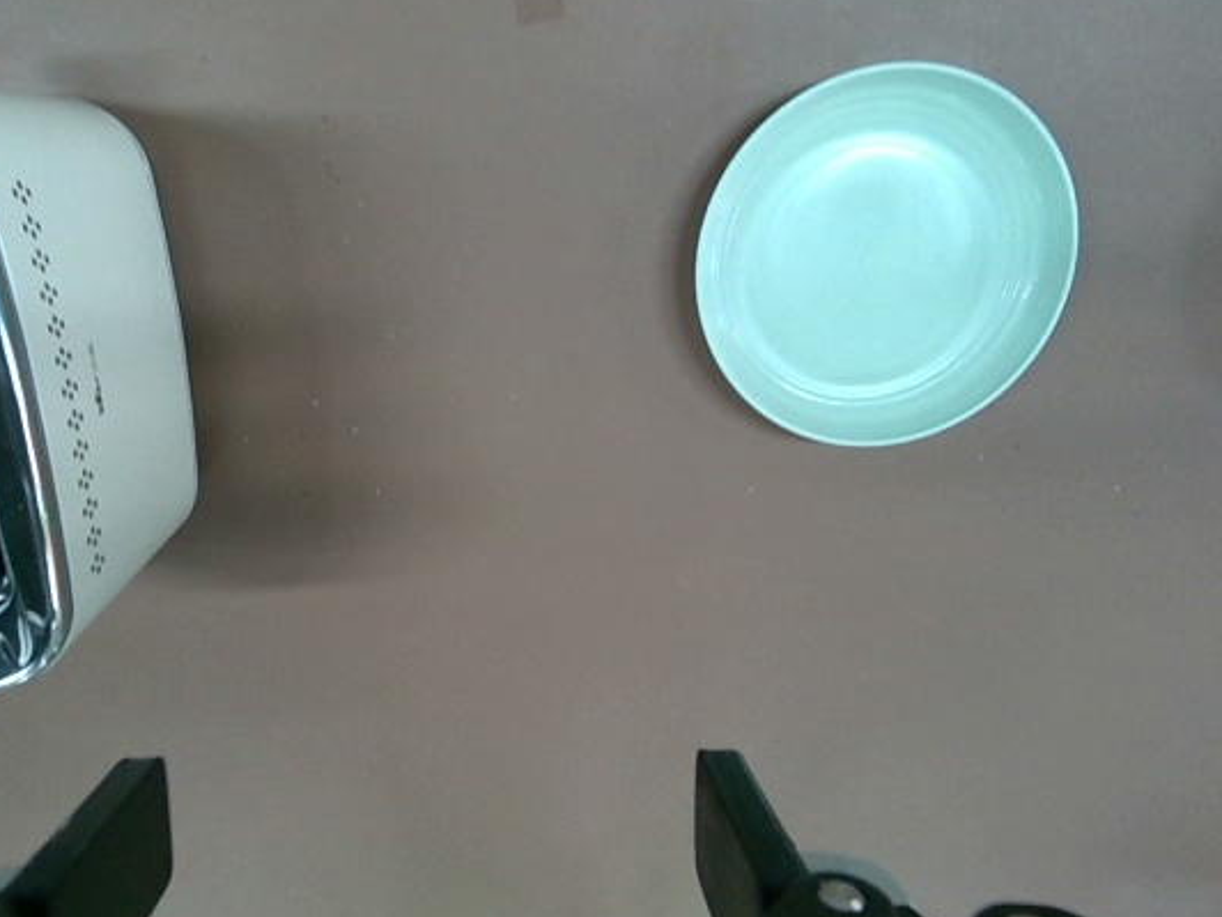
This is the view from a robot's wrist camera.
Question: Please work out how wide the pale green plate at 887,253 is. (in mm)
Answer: 199 millimetres

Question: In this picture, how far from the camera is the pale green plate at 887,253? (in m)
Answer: 0.479 metres

